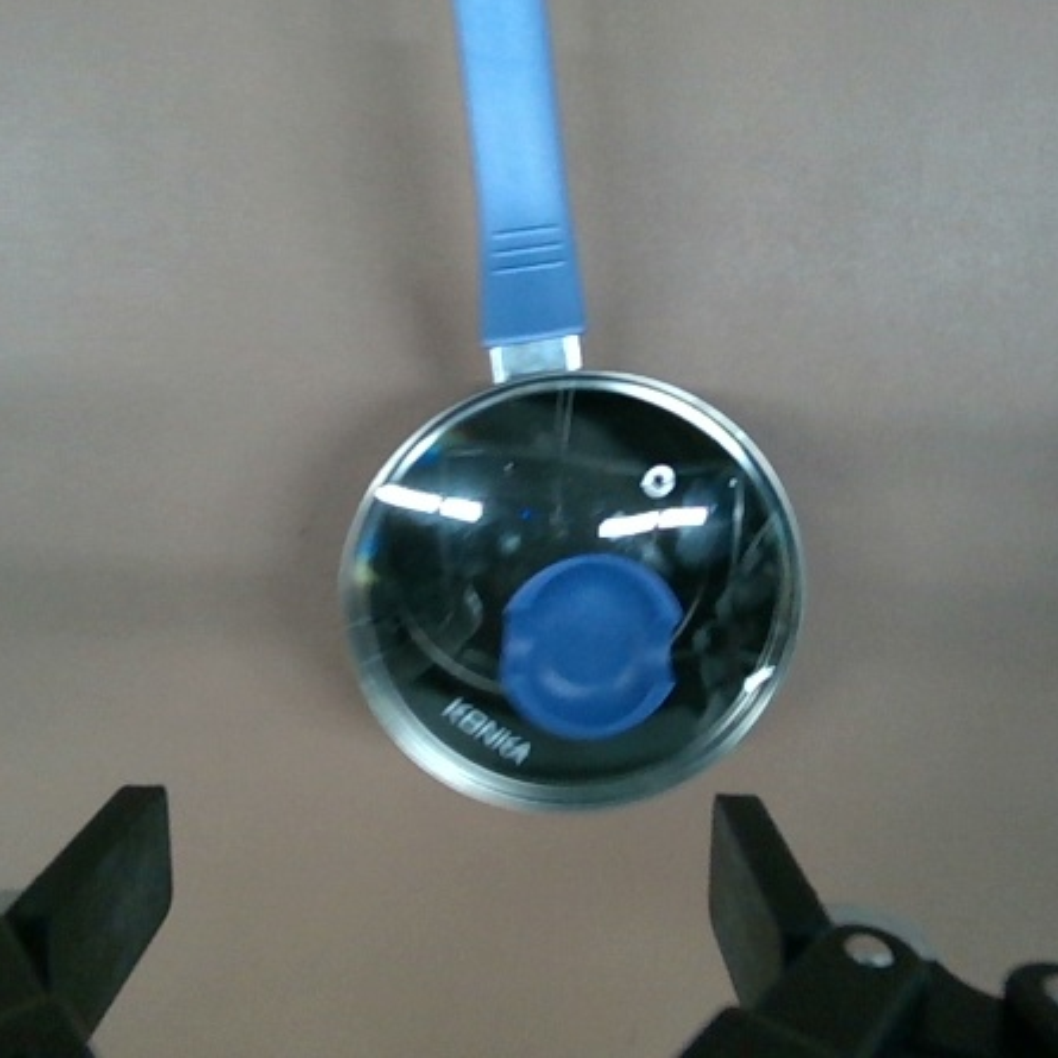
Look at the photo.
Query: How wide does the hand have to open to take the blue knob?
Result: Probably around 5.4 cm.
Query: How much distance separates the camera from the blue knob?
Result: Close to 29.3 cm.
